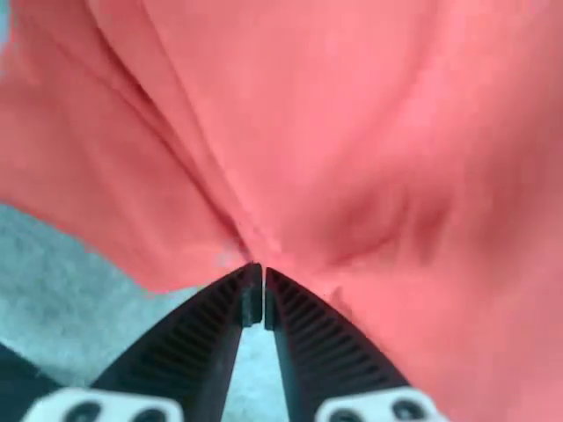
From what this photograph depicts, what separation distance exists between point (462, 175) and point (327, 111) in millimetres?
55

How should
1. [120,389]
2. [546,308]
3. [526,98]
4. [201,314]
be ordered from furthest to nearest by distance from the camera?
[546,308]
[526,98]
[201,314]
[120,389]

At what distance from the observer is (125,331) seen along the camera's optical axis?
20.7 centimetres

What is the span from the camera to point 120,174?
0.483ft

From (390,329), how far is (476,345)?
0.045 m

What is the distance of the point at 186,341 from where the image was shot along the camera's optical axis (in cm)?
9.3

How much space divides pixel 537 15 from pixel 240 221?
0.387ft

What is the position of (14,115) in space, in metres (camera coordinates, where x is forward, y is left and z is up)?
(0.135, 0.094, 0.033)

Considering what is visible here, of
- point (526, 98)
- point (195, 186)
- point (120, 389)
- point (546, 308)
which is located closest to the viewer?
point (120, 389)

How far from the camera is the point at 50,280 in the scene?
0.188 m

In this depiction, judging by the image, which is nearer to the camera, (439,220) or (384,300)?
(439,220)

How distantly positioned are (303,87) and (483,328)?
14.2cm

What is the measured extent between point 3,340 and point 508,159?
264mm

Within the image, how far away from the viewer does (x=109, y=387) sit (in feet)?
0.251

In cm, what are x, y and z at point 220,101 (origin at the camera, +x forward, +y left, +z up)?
(13.0, 2.3, 3.6)

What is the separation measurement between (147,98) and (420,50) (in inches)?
3.48

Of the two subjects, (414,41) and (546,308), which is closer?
(414,41)

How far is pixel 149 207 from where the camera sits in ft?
0.508

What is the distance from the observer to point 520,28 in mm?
114

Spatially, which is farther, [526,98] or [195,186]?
[195,186]

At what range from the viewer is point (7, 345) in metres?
0.221

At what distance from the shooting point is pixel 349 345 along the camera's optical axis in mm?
94

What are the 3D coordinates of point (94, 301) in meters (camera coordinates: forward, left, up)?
(0.195, 0.096, -0.044)
